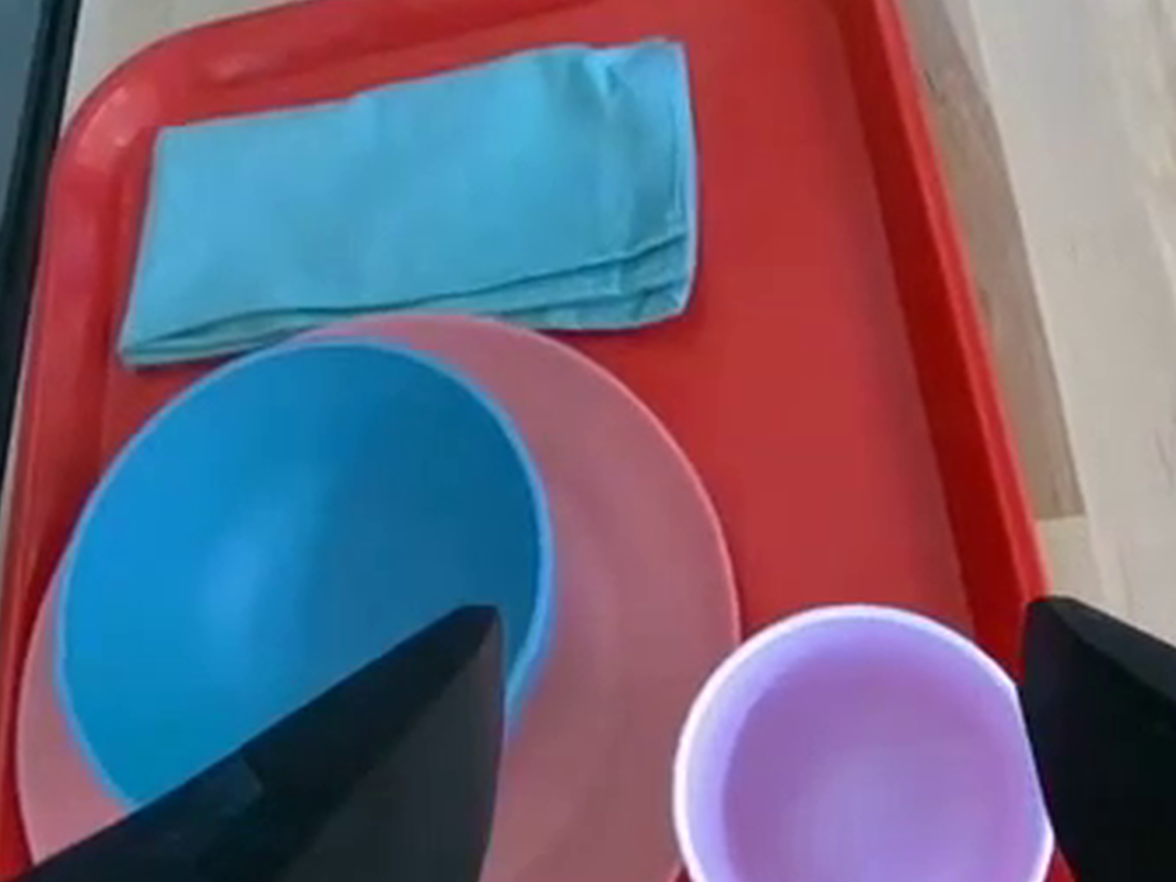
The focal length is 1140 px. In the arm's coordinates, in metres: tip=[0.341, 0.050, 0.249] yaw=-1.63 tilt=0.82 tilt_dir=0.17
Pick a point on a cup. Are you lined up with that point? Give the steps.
Cup: at (862, 831)
Spot straight below the gripper: (885, 850)
Error right in the image ~ -0.005 m
Error up in the image ~ 0.005 m
Image right, in the arm's axes = (cos(yaw), sin(yaw)) = (cos(-1.63), sin(-1.63)) = (-0.059, -0.998)
Image up, in the arm's axes = (-sin(yaw), cos(yaw)) = (0.998, -0.059)
Move = error right * image right + error up * image up = -0.005 * (-0.059, -0.998) + 0.005 * (0.998, -0.059) = (0.005, 0.005) m
Goal = tip + move = (0.341, 0.050) + (0.005, 0.005) = (0.346, 0.055) m
Length of the move = sqrt(0.005**2 + 0.005**2) = 0.007 m
Lined up (within 0.02 m)? 0.007 < 0.02, so yes
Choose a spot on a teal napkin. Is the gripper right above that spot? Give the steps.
Teal napkin: at (474, 190)
Spot straight below the gripper: (885, 850)
Error right in the image ~ -0.142 m
Error up in the image ~ 0.252 m
Image right, in the arm's axes = (cos(yaw), sin(yaw)) = (cos(-1.63), sin(-1.63)) = (-0.059, -0.998)
Image up, in the arm's axes = (-sin(yaw), cos(yaw)) = (0.998, -0.059)
Move = error right * image right + error up * image up = -0.142 * (-0.059, -0.998) + 0.252 * (0.998, -0.059) = (0.260, 0.127) m
Goal = tip + move = (0.341, 0.050) + (0.260, 0.127) = (0.601, 0.177) m
Length of the move = sqrt(0.260**2 + 0.127**2) = 0.289 m
Lined up (within 0.02 m)? 0.289 >= 0.02, so no
